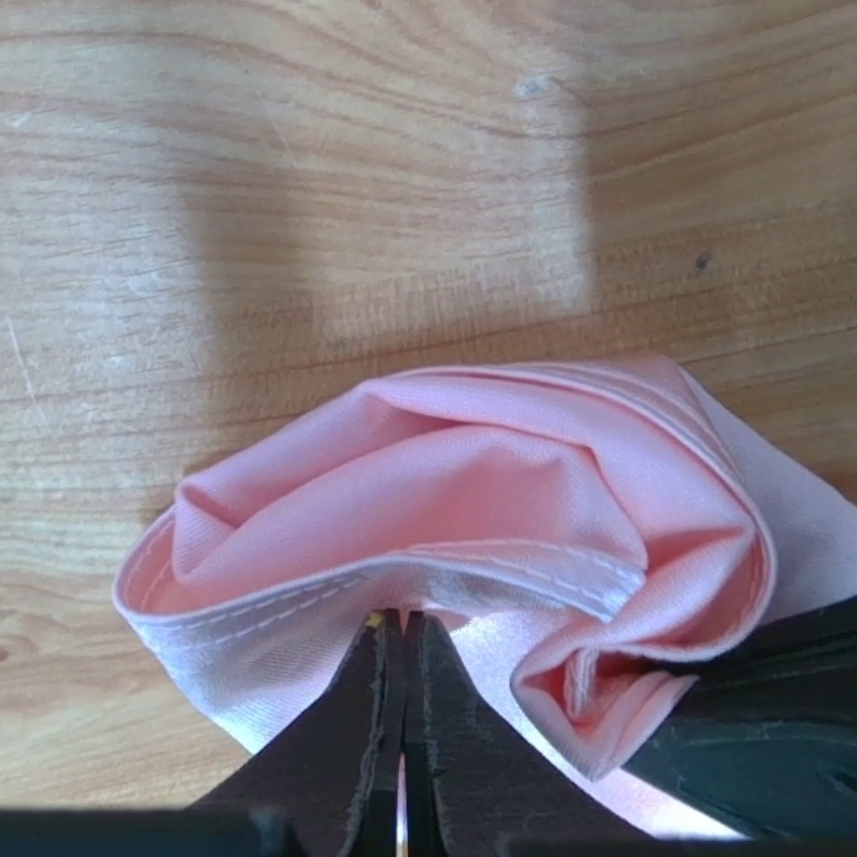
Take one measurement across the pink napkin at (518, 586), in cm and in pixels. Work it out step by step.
Physical size ≈ 6.3 cm
Endpoints: (338, 398), (654, 729)
Size in pixels = √((654 - 338)² + (729 - 398)²) = 458 px
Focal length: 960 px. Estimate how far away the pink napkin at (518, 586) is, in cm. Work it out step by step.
Distance from the camera = focal length · physical size / size in pixels = 960 · 6.3 / 458 = 13.2 cm
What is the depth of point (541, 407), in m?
0.13
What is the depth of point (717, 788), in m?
0.13
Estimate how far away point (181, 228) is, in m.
0.13
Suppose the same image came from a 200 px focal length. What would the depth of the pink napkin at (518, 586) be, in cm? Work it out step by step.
Distance from the camera = focal length · physical size / size in pixels = 200 · 6.3 / 458 = 2.8 cm
